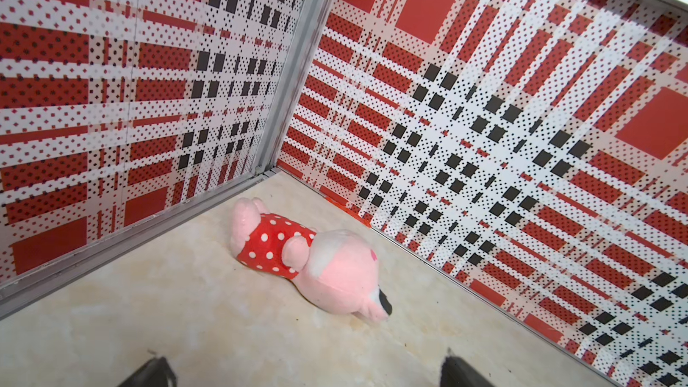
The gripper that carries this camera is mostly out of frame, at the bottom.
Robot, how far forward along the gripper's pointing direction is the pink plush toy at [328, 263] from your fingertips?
7.3in
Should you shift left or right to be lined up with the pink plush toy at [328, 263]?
right
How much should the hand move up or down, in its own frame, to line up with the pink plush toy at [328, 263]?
down: 3.7in
